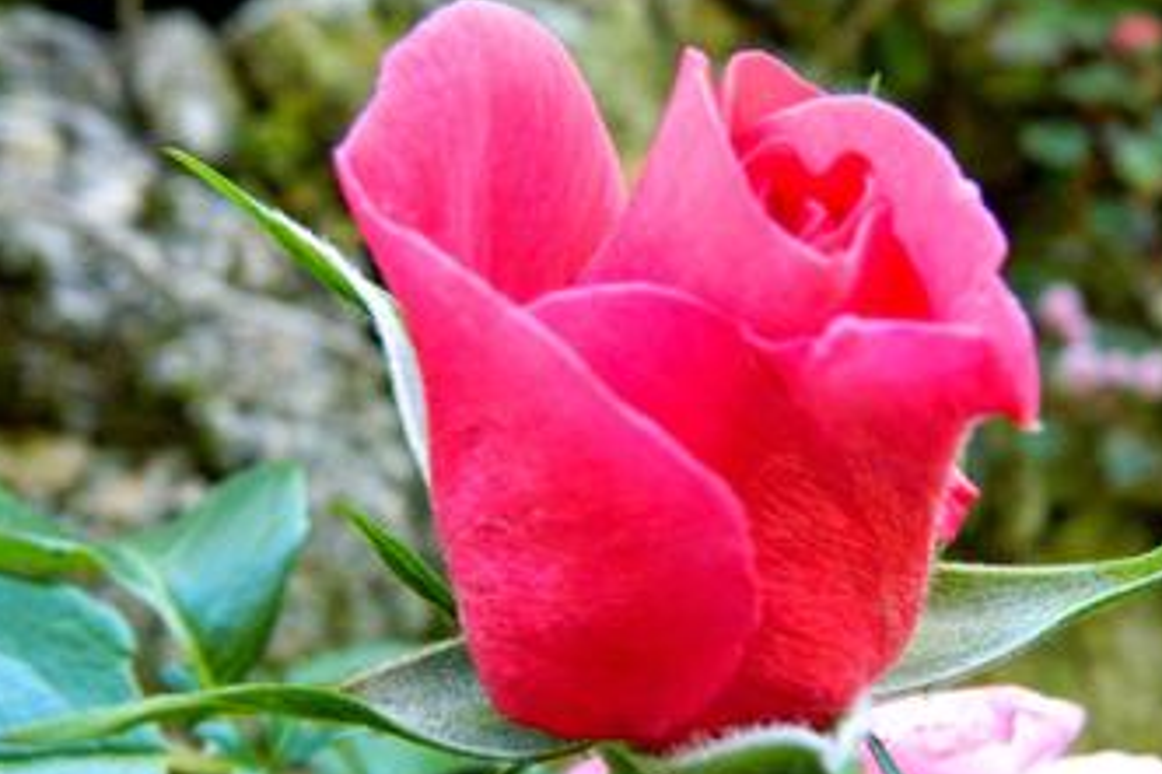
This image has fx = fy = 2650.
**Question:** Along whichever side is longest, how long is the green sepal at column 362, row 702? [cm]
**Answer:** I make the green sepal at column 362, row 702 about 3.7 cm.

